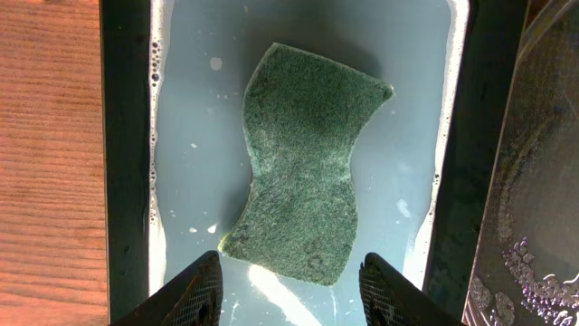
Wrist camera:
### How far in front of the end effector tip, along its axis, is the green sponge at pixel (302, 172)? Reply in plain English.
Along the gripper's pointing direction, the green sponge at pixel (302, 172) lies ahead of the fingertips by 6 cm.

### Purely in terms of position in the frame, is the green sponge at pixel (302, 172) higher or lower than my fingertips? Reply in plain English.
In the frame, the green sponge at pixel (302, 172) appears higher than the fingertips.

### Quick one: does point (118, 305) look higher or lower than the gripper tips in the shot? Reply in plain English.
Point (118, 305) is lower in the shot.

